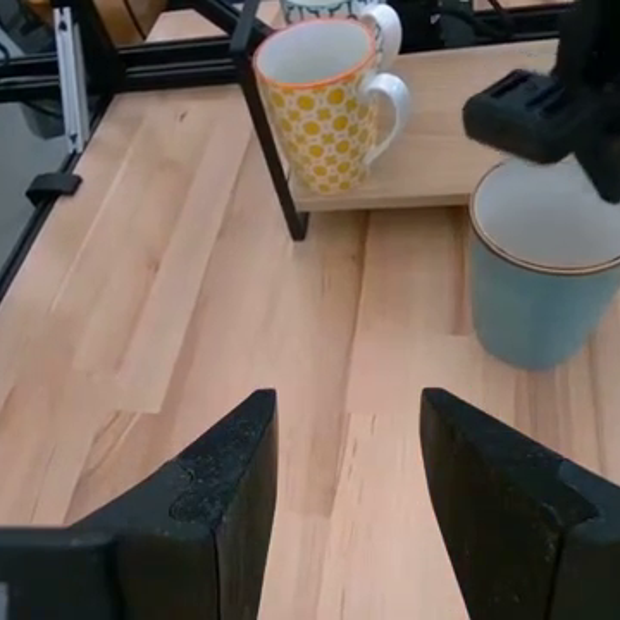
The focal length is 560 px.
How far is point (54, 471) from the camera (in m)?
0.410
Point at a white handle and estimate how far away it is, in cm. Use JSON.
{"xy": [384, 85], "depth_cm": 36.7}
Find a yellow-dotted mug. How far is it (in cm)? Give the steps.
Pixel: (324, 85)
Edge pixels: (274, 126), (395, 76)
Size in the image = sqrt((395 - 274)^2 + (126 - 76)^2) = 131 px
Physical size ≈ 8.9 cm
Distance = focal length * physical size / size in the image = 560 * 8.9 / 131 = 38.0 cm
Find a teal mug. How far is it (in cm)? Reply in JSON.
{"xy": [557, 240], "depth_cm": 30.0}
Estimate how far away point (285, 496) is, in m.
0.366
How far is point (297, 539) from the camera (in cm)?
35.0
